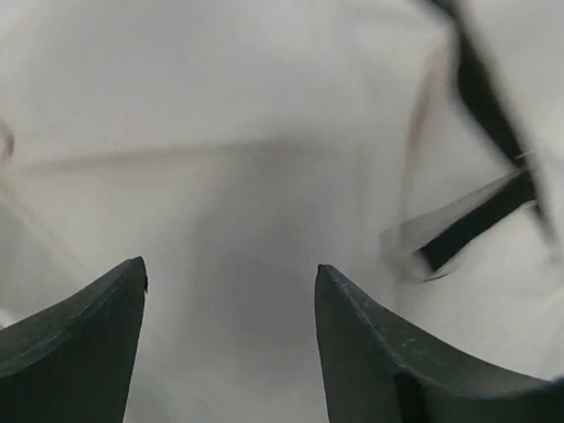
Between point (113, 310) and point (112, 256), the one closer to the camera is point (113, 310).
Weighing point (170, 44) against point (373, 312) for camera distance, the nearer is point (373, 312).
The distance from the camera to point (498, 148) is 22.2 cm.
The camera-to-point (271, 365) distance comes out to 22.3 cm.
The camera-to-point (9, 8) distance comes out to 19.5 cm.
